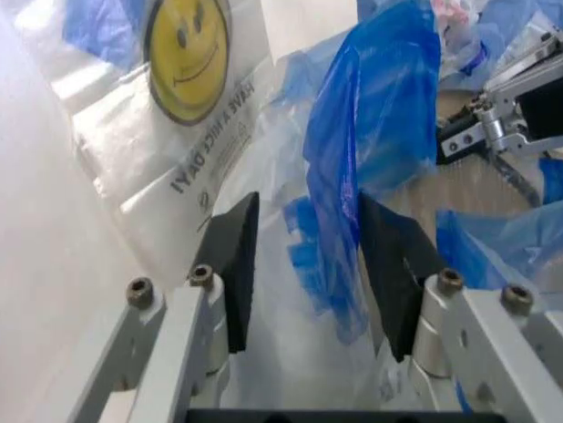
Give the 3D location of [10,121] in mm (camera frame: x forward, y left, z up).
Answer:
(255, 235, 58)

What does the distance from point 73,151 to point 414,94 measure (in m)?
0.312

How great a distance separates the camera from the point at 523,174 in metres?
0.211

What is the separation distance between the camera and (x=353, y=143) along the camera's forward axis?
13.9cm

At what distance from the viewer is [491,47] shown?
0.783m

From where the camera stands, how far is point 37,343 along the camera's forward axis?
29.8cm

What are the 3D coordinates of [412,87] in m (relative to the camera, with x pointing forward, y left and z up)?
(0.139, -0.061, 0.043)

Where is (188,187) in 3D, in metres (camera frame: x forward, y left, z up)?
(0.346, 0.109, 0.021)

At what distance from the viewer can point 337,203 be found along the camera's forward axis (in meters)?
0.146

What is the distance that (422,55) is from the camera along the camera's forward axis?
13.6 centimetres

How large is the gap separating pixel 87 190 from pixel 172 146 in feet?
0.305

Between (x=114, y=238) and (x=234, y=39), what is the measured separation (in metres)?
0.255

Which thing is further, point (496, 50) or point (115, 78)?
point (496, 50)

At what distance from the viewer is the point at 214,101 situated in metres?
0.393

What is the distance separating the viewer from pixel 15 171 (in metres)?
0.263

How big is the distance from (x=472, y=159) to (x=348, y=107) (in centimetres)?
15.1

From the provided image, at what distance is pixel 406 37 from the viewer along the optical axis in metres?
0.134

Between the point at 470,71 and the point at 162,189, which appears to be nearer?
the point at 162,189

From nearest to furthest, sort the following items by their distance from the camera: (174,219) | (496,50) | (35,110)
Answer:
(35,110) → (174,219) → (496,50)

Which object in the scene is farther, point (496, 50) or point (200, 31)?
point (496, 50)

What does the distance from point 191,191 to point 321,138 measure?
23.9 cm

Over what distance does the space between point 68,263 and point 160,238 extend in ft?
0.303

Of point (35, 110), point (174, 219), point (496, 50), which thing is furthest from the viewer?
point (496, 50)
